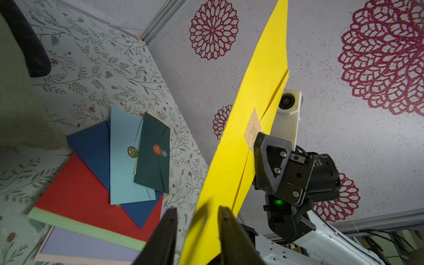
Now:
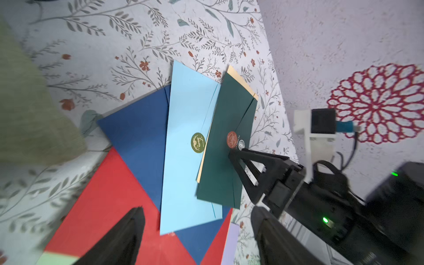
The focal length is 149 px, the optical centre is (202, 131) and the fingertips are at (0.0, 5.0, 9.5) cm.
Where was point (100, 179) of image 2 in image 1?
[66, 171]
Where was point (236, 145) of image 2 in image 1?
[161, 153]
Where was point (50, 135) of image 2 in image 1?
[56, 132]
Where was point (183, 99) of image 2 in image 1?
[119, 127]
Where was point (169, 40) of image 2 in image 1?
[106, 96]
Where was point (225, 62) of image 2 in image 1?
[145, 108]
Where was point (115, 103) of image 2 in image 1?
[74, 129]
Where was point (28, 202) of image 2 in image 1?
[18, 183]
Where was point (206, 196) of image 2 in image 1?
[142, 182]
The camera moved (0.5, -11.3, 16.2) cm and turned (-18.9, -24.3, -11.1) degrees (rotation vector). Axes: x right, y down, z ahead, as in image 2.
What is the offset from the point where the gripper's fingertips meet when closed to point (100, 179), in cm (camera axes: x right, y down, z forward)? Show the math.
In image 1: (66, 171)
Lens distortion: small
Corrected for the turn = (66, 171) rotated by (18.9, 24.3, 11.1) degrees = (154, 102)
Parallax in y = 102 - 179 = -77 px
Pixels from centre = 102 - 131 = -29 px
Depth = (focal length × move down - pixels from centre × move ahead) / parallax = (149 × (-11.3) - (-29) × 16.2) / (-77) = (-1683.7 - (-469.8)) / (-77) = -1213.9 / (-77) = 15.8 cm
Right of the camera ≈ -10.8 cm
Down from the camera ≈ 4.8 cm
From the fingertips = (right, down, depth) - fingertips = (-10.8, 4.8, 15.8) - (0.0, 5.0, 9.5) = (-10.8, -0.2, 6.3) cm
Between the fingers? no
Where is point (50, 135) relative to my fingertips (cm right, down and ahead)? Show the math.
In image 1: (56, 132)
Lens distortion: small
Corrected for the turn = (56, 132) rotated by (18.9, 24.3, 11.1) degrees = (148, 69)
Parallax in x = 148 - 50 = 98 px
Pixels from centre = 148 - 202 = -54 px
Depth = (focal length × move right - pixels from centre × move ahead) / parallax = (149 × 0.5 - (-54) × 16.2) / 98 = (74.5 - (-874.8)) / 98 = 949.3 / 98 = 9.7 cm
Right of the camera = (x - centre x) × depth / focal length = (50 - 202) × 9.7 / 149 = -9.9 cm
Down from the camera = (y - centre y) × depth / focal length = (135 - 131) × 9.7 / 149 = 0.3 cm
From the fingertips = (right, down, depth) - fingertips = (-9.9, 0.3, 9.7) - (0.0, 5.0, 9.5) = (-9.9, -4.7, 0.2) cm
Between the fingers? no
